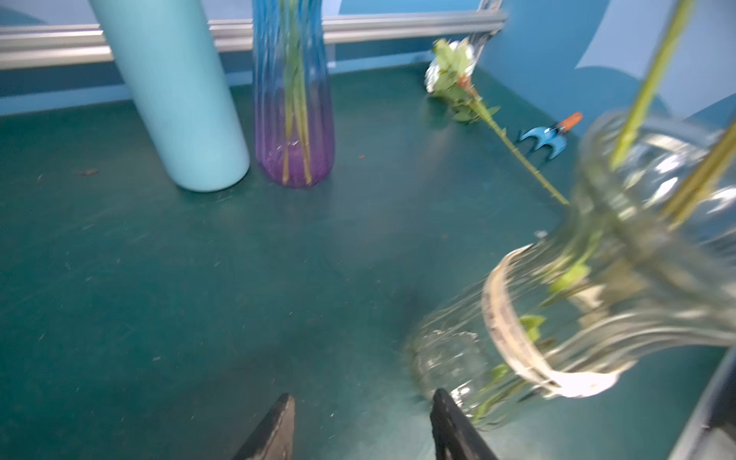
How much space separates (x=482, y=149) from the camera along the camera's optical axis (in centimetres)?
44.6

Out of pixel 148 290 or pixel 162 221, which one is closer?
pixel 148 290

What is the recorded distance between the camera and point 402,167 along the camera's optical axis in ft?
1.28

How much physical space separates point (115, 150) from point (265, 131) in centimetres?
20.8

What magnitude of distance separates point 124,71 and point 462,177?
0.40 metres

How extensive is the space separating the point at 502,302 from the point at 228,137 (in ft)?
0.99

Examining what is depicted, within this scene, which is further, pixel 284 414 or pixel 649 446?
pixel 649 446

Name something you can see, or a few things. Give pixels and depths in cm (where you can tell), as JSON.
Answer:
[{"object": "purple glass vase", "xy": [294, 119]}, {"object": "clear glass vase", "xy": [620, 255]}, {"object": "light blue vase", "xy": [175, 103], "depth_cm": 23.6}]

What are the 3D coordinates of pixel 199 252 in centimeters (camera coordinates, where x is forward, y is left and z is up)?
(27.0, 17.2, -0.7)

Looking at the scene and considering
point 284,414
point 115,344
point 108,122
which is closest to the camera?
point 284,414

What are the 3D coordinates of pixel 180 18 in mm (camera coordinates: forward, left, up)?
(203, 144, 168)

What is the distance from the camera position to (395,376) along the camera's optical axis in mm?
233

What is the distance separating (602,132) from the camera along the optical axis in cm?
9.9

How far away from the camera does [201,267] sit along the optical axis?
261mm

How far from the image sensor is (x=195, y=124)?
254mm

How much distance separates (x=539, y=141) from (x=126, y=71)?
59.0 cm

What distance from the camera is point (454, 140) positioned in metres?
0.45

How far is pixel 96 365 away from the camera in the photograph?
0.676ft
